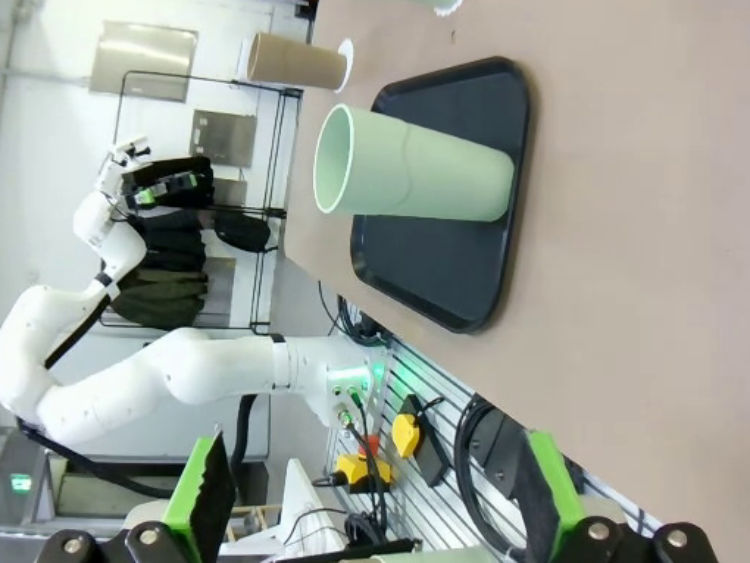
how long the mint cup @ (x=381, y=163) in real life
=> 0.172 m.
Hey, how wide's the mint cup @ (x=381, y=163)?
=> 0.071 m.
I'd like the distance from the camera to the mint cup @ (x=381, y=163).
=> 0.384 m.
